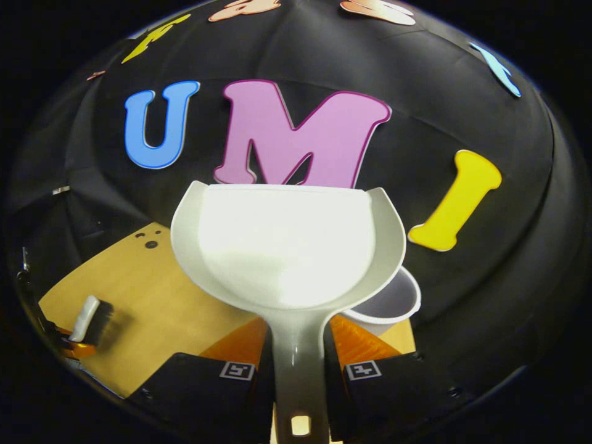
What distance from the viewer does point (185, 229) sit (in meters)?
0.153

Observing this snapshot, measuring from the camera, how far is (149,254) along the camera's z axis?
0.513 meters

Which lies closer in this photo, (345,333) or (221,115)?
(345,333)

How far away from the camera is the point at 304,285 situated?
0.154 m

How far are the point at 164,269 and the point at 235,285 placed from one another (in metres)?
0.490

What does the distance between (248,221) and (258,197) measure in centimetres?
3.1

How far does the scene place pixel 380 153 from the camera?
0.278 meters

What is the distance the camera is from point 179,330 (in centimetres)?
32.8

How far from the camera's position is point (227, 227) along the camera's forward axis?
0.176 m

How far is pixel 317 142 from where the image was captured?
0.292 metres

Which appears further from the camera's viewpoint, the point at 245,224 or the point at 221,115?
the point at 221,115

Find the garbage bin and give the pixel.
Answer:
[390,305]

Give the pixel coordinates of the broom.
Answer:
(87,320)

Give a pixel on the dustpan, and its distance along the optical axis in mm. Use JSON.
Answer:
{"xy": [285, 246], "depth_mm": 170}

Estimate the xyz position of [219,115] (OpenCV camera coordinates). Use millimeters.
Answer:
(-143, -228, 300)

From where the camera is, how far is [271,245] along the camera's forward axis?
170 mm

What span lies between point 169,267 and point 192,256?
47.9cm

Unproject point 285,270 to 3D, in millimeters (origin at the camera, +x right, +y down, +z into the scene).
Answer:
(-9, 46, 160)

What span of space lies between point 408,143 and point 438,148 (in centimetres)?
5.7

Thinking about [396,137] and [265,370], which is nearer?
[265,370]
